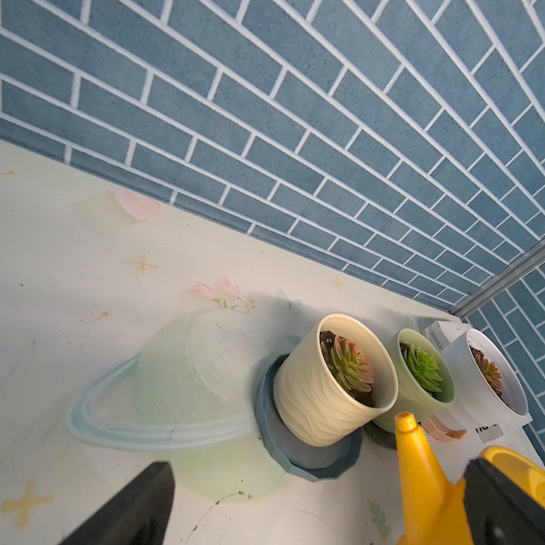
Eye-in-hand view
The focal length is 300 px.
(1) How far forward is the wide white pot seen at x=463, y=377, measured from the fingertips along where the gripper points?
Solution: That'd be 0.259 meters.
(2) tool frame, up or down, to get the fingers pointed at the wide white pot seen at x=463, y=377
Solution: In gripper coordinates, the vertical direction toward the wide white pot seen at x=463, y=377 is down.
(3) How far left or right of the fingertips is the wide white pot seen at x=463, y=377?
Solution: 0.198 meters right to line up with the wide white pot seen at x=463, y=377.
